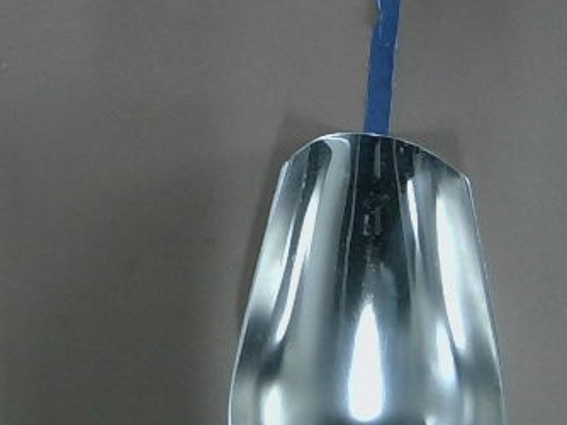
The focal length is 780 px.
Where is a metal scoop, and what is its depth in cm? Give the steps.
Location: (367, 408)
Edges: (245, 324), (491, 324)
Apparent span = 491 − 245 = 246 px
Physical span ≈ 9.2 cm
Distance from the camera = focal length × physical span ÷ apparent span = 780 × 9.2 ÷ 246 = 29.2 cm
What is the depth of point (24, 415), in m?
0.320
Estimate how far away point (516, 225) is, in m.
0.310
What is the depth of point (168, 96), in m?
0.316
